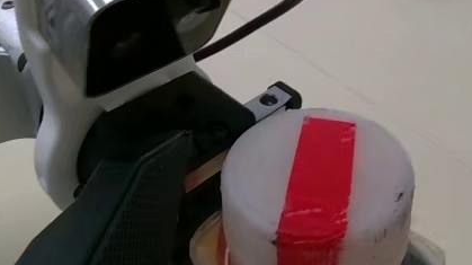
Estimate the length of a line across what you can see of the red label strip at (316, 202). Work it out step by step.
Real span ≈ 1.3 cm
Edge pixels: (286, 197), (347, 208)
Apparent span = sqrt((347 - 286)^2 + (208 - 197)^2) = 62 px
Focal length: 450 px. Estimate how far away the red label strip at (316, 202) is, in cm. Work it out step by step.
Distance = focal length * real span / apparent span = 450 * 1.3 / 62 = 9.4 cm
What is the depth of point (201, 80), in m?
0.152
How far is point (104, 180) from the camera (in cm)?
7.3
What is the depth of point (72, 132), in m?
0.140
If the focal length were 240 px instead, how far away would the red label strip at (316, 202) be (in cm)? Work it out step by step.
Distance = focal length * real span / apparent span = 240 * 1.3 / 62 = 5.0 cm
